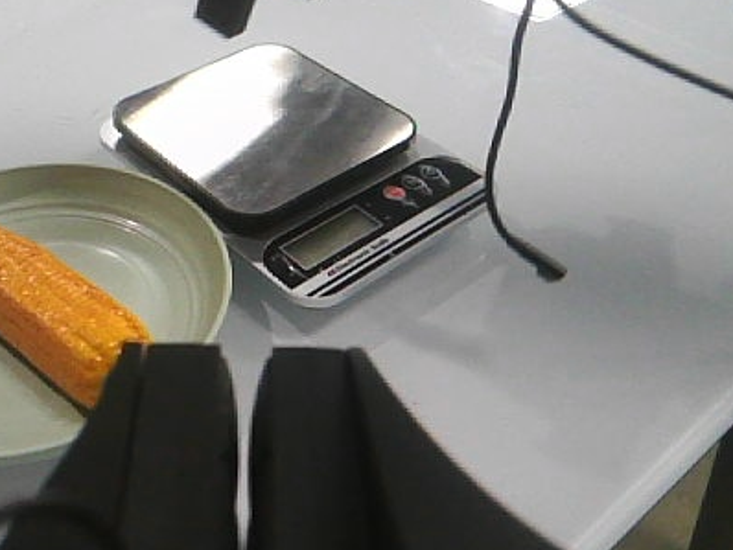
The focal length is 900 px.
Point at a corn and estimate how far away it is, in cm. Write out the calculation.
Position in the image: (61, 322)
Edges: (6, 340), (68, 267)
Apparent size = √((68 - 6)² + (340 - 267)²) = 96 px
Physical size ≈ 4.3 cm
Distance = focal length · physical size / apparent size = 900 · 4.3 / 96 = 40.3 cm
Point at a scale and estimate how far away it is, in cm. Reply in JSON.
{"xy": [319, 184], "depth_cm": 47.7}
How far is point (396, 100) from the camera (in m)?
0.61
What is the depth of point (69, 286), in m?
0.41
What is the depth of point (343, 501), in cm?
8.6
